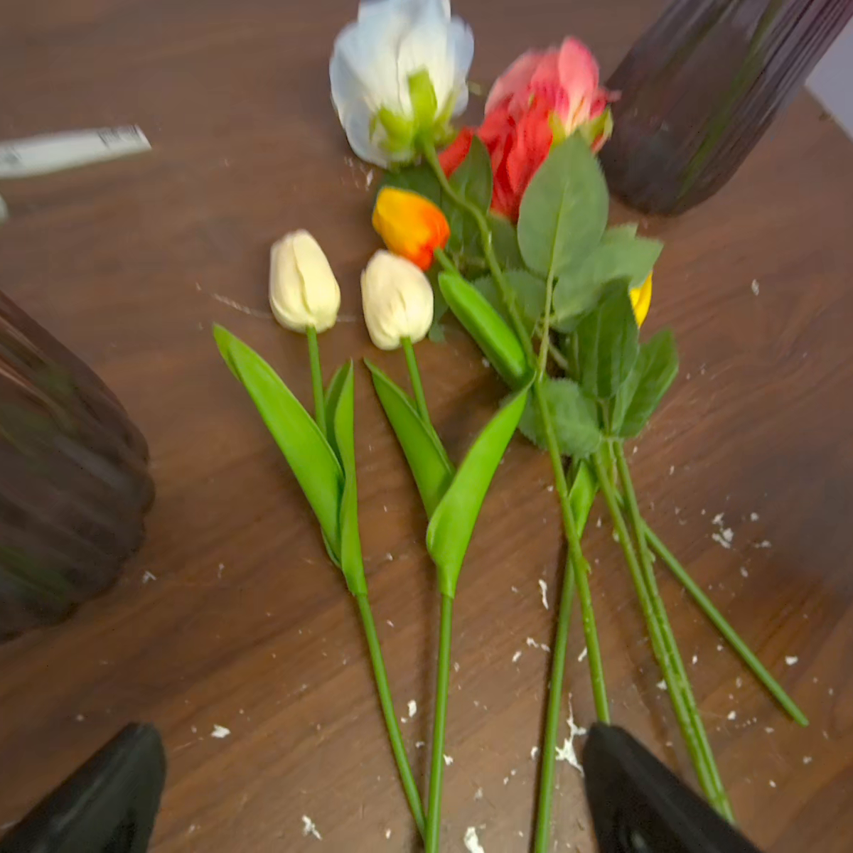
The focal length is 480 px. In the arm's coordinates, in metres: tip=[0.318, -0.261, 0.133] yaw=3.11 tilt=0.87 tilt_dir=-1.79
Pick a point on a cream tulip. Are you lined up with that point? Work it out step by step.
Cream tulip: at (397, 291)
Where the gripper would land, going straight down: (309, 697)
Gap right in the picture ≈ 0.034 m
Gap up in the picture ≈ 0.172 m
Picture right, in the arm's axes = (cos(yaw), sin(yaw)) = (cos(3.11), sin(3.11)) = (-1.000, 0.032)
Picture up, in the arm's axes = (-sin(yaw), cos(yaw)) = (-0.032, -1.000)
Move = gap right · picture right + gap up · picture up = 0.034 · (-1.000, 0.032) + 0.172 · (-0.032, -1.000) = (-0.040, -0.171) m
Target = tip + move = (0.318, -0.261) + (-0.040, -0.171) = (0.278, -0.432) m
Distance to move = √((-0.040)² + (-0.171)²) = 0.176 m
Lined up (within 0.02 m)? 0.176 ≥ 0.02, so no
